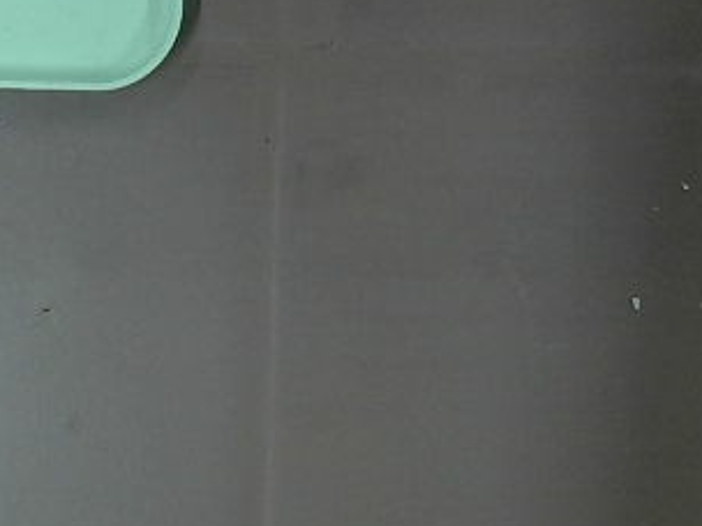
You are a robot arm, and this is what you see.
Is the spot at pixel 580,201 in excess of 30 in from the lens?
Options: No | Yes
No
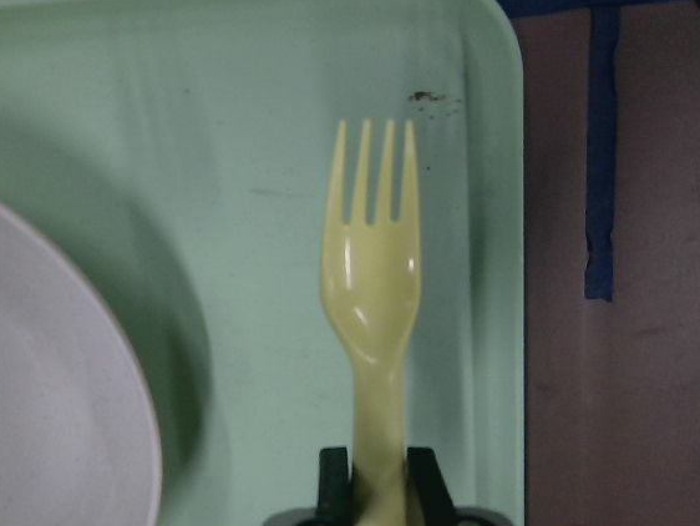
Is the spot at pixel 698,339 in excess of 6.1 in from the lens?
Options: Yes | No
Yes
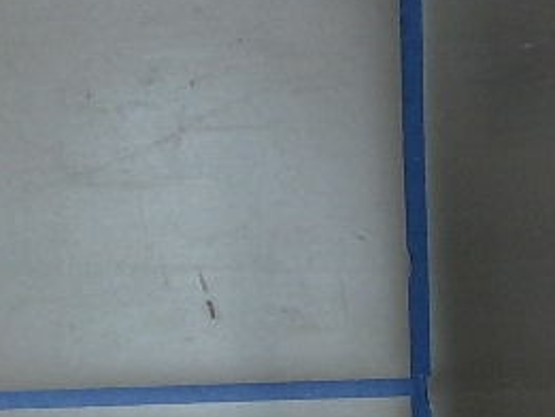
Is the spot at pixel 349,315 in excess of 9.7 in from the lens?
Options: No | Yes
Yes
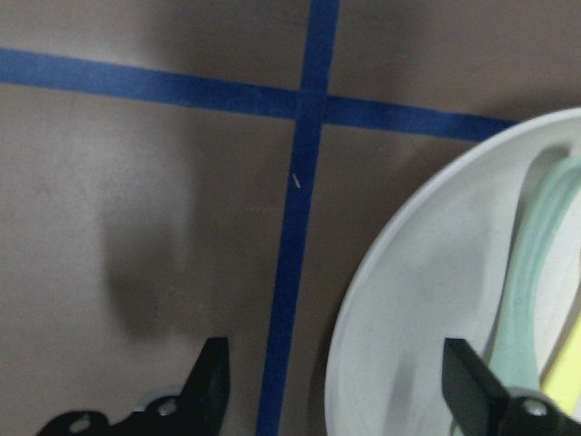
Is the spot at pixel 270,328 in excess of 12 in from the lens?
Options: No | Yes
No
